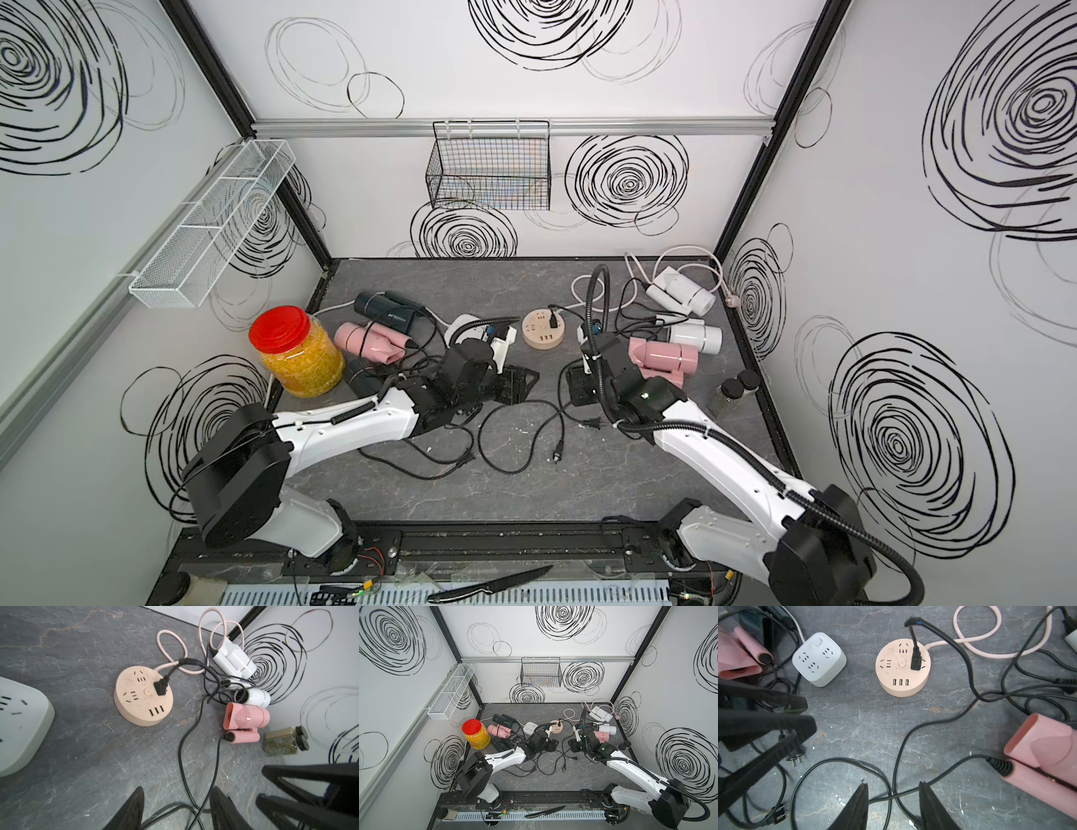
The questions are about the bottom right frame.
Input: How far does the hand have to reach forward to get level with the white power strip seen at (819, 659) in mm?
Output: 230
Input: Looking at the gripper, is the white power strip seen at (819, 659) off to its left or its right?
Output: left
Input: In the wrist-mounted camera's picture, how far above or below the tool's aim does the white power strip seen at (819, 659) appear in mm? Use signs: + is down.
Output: -71
